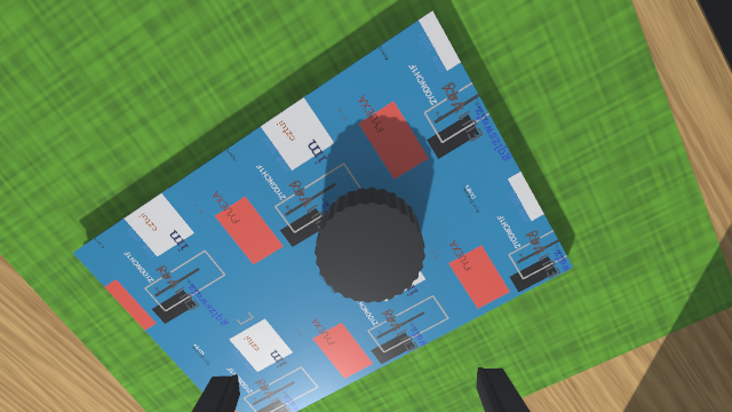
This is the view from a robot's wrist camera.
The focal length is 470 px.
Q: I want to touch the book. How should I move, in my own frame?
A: 2 inches left / 1 inch up / 4 inches forward
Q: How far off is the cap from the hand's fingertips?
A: 3 inches
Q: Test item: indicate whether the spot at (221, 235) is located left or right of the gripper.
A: Left
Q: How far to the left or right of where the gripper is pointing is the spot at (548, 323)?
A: 4 inches right
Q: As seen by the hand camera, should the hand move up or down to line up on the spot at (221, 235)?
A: Up
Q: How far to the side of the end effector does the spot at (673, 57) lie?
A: 6 inches right
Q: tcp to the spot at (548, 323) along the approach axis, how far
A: 4 inches
